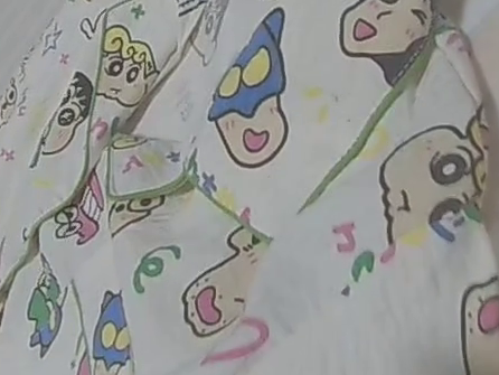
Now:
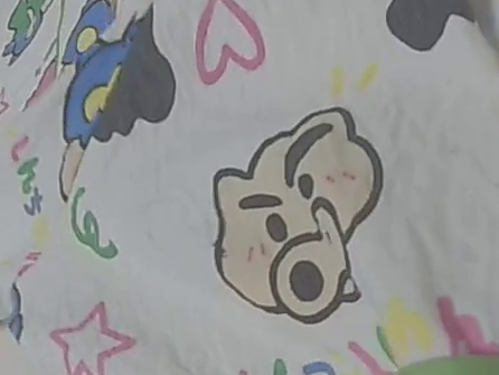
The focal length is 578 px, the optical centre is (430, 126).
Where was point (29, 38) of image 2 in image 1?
[54, 331]
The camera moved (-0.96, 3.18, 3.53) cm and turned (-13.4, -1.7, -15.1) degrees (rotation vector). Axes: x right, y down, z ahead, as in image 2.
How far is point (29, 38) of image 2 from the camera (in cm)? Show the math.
Match in image 1: (54, 331)
Lens distortion: too large to triangulate
Depth by eye ≈ 23.2 cm
